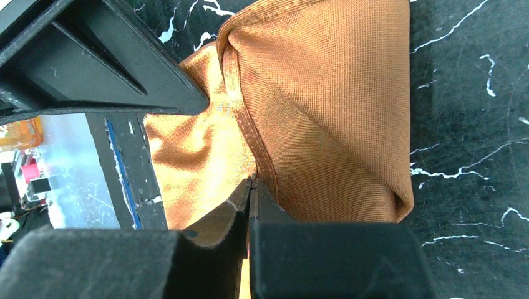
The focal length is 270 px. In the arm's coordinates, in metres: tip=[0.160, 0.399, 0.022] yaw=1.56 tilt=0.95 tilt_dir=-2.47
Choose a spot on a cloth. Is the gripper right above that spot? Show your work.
Cloth: pixel (300, 74)
Where the gripper would land: (261, 180)
Error right in the picture ≈ 0.039 m
Error up in the picture ≈ 0.054 m
Picture right, in the arm's axes = (cos(yaw), sin(yaw)) = (cos(1.56), sin(1.56)) = (0.011, 1.000)
Picture up, in the arm's axes = (-sin(yaw), cos(yaw)) = (-1.000, 0.011)
Move = error right · picture right + error up · picture up = 0.039 · (0.011, 1.000) + 0.054 · (-1.000, 0.011) = (-0.054, 0.040) m
Goal = tip + move = (0.160, 0.399) + (-0.054, 0.040) = (0.106, 0.439) m
Distance to move = √((-0.054)² + 0.040²) = 0.067 m
Lined up (within 0.02 m)? 0.067 ≥ 0.02, so no
